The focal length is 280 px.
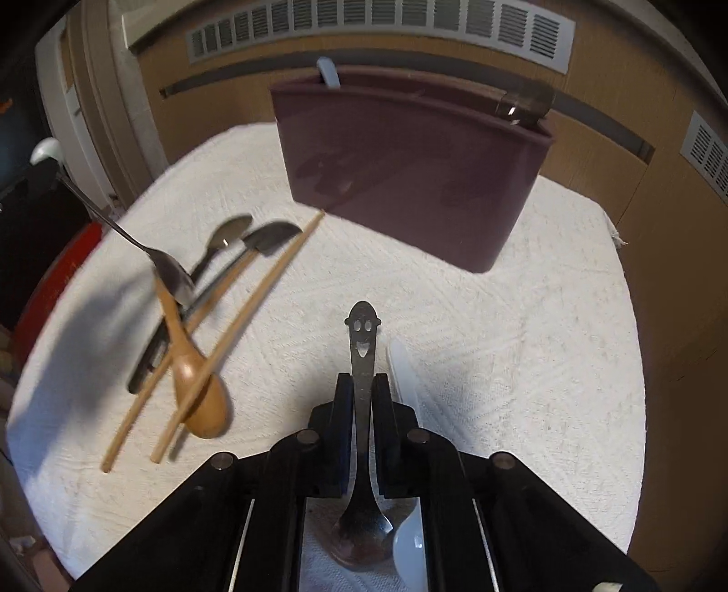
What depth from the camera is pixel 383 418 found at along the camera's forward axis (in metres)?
0.088

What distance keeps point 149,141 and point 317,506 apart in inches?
30.33

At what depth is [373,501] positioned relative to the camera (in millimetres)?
98

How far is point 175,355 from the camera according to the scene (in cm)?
13.1

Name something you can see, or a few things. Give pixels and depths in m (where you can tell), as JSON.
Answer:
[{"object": "smiley-handled metal spoon", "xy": [363, 364]}, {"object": "white tabletop", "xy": [501, 319], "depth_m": 0.158}, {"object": "wooden spoon", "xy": [200, 392], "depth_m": 0.123}]

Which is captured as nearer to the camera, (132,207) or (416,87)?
(416,87)

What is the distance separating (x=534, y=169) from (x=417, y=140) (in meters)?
0.064

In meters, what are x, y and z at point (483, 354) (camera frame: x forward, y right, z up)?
(0.146, 0.068, -0.025)

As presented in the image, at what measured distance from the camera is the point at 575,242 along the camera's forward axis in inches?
8.01

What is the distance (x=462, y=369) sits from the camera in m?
0.141

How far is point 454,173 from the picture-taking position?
131 millimetres

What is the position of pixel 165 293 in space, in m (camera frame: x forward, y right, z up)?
(0.154, -0.132, 0.011)

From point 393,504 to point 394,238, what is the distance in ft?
0.548

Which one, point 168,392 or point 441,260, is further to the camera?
point 441,260

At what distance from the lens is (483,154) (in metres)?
0.113

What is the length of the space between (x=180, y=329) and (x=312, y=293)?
0.085 meters

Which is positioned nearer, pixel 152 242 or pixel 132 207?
pixel 152 242

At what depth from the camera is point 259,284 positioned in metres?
0.169
